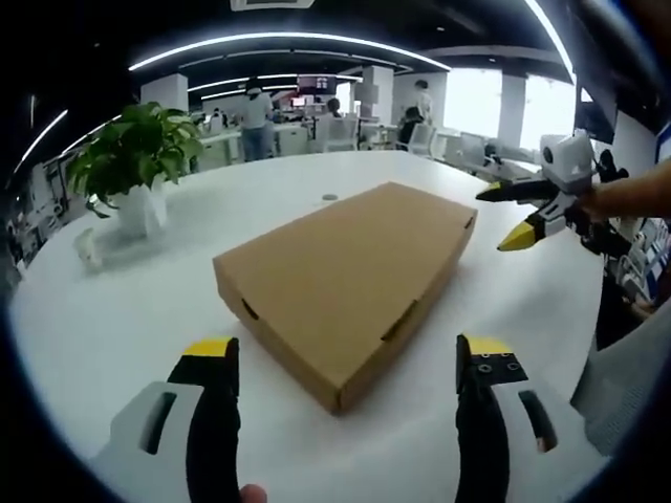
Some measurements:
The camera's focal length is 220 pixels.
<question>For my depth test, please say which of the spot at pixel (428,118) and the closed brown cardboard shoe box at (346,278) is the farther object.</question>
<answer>The spot at pixel (428,118)</answer>
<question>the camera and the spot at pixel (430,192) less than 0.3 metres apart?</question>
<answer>No</answer>
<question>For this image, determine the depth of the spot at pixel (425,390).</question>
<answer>Roughly 0.164 metres</answer>
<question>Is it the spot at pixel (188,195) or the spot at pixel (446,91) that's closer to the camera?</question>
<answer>The spot at pixel (188,195)</answer>
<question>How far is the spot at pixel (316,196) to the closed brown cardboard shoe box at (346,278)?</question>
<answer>Roughly 0.408 metres</answer>
